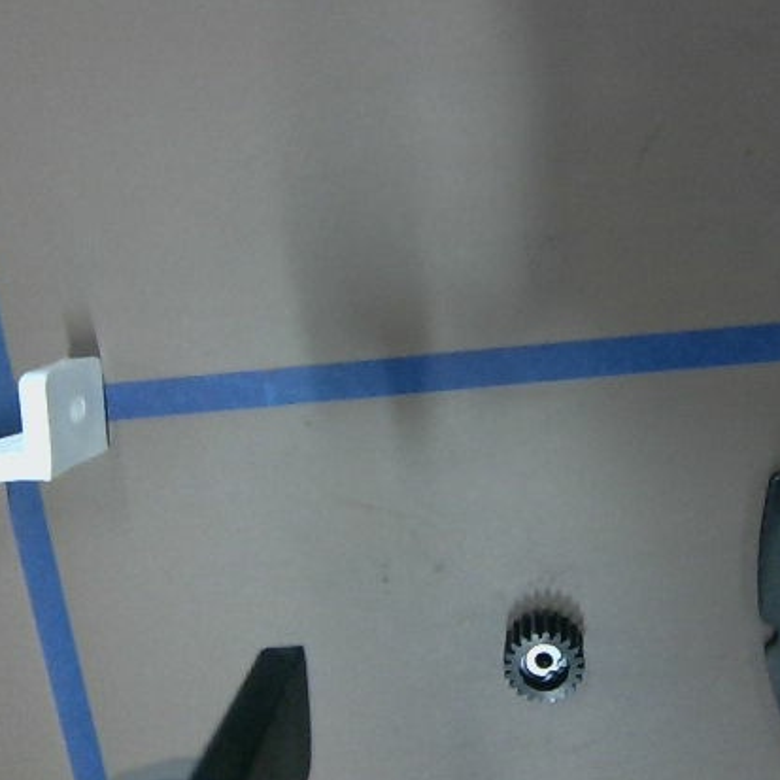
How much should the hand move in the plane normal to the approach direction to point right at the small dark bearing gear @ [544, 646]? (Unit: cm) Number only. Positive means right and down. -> [-0.1, 3.2]
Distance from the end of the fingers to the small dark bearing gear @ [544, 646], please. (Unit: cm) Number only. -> 8.2
